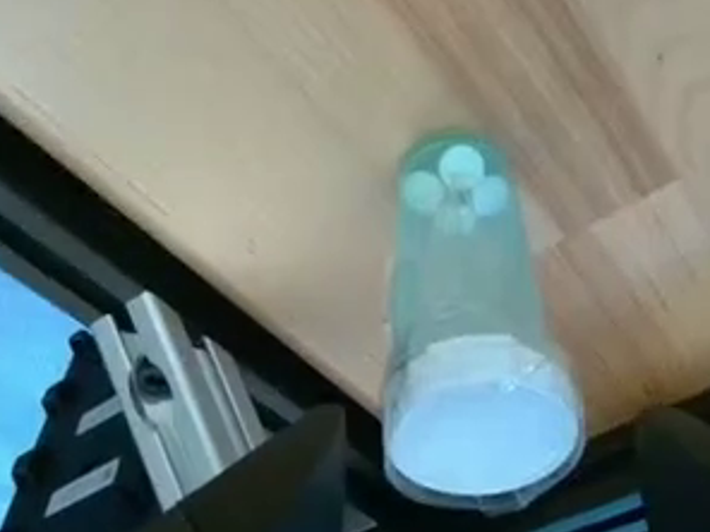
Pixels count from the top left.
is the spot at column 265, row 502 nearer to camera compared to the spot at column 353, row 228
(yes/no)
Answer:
yes
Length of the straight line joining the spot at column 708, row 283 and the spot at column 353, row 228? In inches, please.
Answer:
As the crow flies, the spot at column 708, row 283 to the spot at column 353, row 228 is 3.0 inches.
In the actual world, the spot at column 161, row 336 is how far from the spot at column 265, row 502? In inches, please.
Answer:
The actual distance between the spot at column 161, row 336 and the spot at column 265, row 502 is close to 3.8 inches.
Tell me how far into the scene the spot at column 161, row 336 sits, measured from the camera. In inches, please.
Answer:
From where the picture was taken, the spot at column 161, row 336 is about 6.5 inches away.
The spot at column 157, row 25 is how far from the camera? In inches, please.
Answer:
The depth of the spot at column 157, row 25 is 5.2 inches.
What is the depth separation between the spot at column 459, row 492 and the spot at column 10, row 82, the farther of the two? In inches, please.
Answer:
The depth gap between the spot at column 459, row 492 and the farther spot at column 10, row 82 is 1.5 inches.
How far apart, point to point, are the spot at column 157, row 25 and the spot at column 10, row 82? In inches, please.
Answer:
The spot at column 157, row 25 and the spot at column 10, row 82 are 1.2 inches apart.
